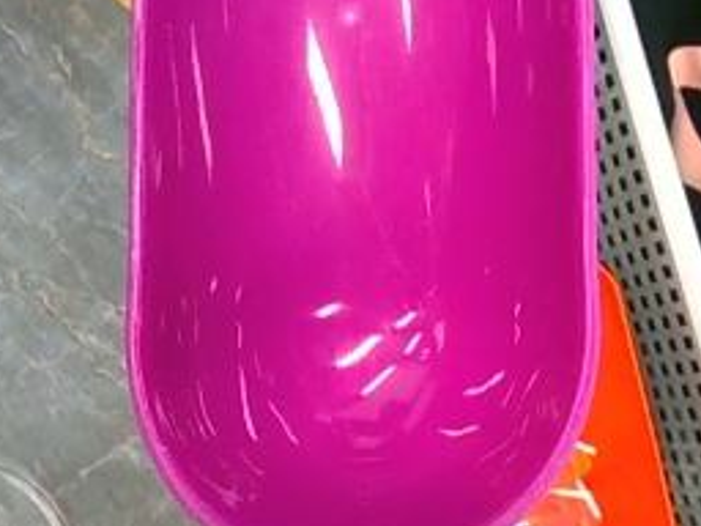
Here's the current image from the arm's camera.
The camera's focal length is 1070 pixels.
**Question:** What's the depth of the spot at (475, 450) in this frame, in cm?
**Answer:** Its depth is about 12.8 cm.

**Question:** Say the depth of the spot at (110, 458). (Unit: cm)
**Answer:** I'd say 41.1 cm.

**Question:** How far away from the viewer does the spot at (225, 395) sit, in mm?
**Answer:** I'd say 134 mm.

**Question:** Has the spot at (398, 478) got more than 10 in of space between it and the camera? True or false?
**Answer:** False.

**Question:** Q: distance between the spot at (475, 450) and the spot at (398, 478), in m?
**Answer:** 0.010 m or so.

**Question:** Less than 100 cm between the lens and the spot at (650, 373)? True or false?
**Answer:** True.

